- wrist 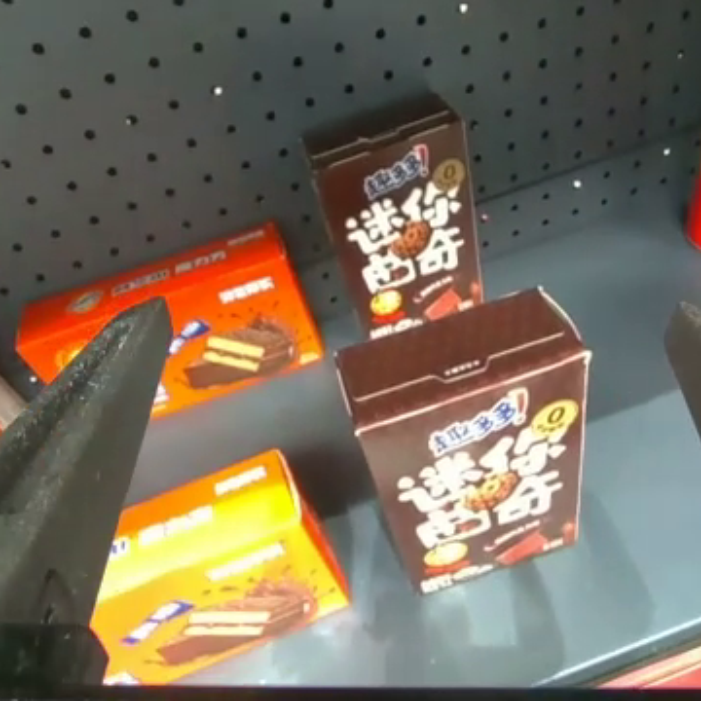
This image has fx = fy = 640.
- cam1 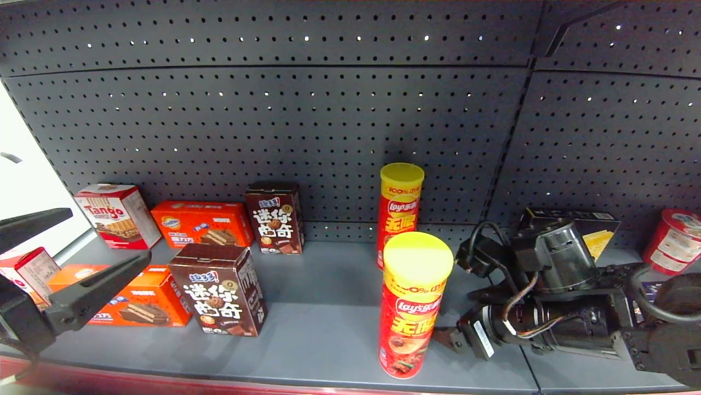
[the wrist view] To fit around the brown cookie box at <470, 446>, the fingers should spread 4 inches.
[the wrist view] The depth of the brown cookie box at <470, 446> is 10 inches.
